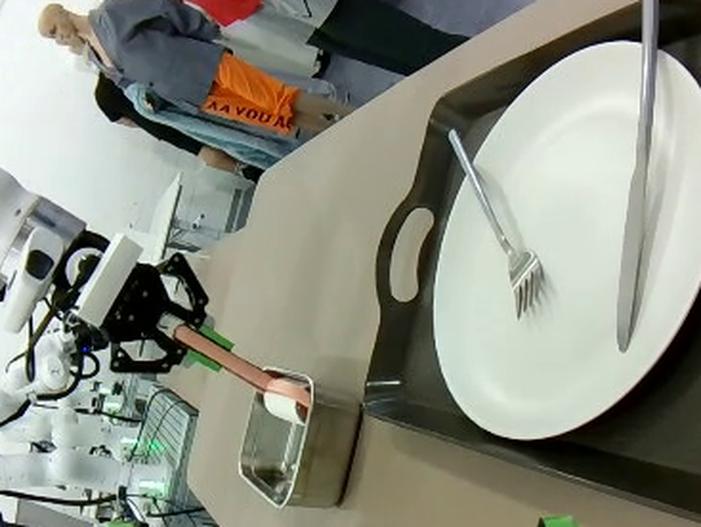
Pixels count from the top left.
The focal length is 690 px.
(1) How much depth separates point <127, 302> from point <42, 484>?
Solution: 134.3 centimetres behind.
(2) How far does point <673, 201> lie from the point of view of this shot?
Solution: Estimated at 34.1 centimetres.
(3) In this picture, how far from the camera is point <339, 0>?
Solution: Maybe 218.7 centimetres.
